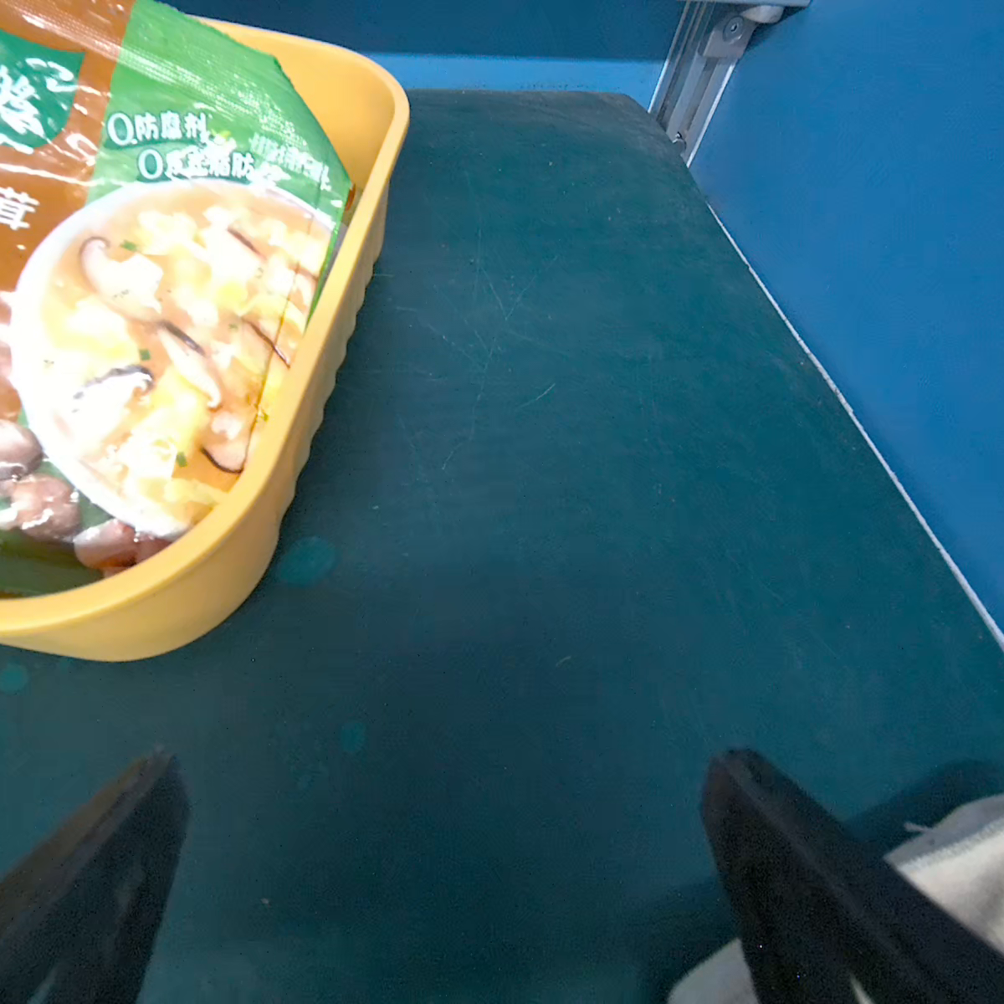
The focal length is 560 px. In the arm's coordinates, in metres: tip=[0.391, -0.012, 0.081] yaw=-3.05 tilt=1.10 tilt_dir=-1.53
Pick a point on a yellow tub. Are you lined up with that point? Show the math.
Yellow tub: at (153, 608)
Spot straight below the gripper: (412, 837)
Offset right in the image ≈ -0.062 m
Offset up in the image ≈ 0.035 m
Image right, in the arm's axes = (cos(yaw), sin(yaw)) = (cos(-3.05), sin(-3.05)) = (-0.996, -0.091)
Image up, in the arm's axes = (-sin(yaw), cos(yaw)) = (0.091, -0.996)
Move = offset right × image right + offset up × image up = -0.062 × (-0.996, -0.091) + 0.035 × (0.091, -0.996) = (0.065, -0.029) m
New position = tip + move = (0.391, -0.012) + (0.065, -0.029) = (0.456, -0.041) m
Length of the move = √(0.065² + (-0.029)²) = 0.071 m
Lined up (within 0.02 m)? 0.071 ≥ 0.02, so no
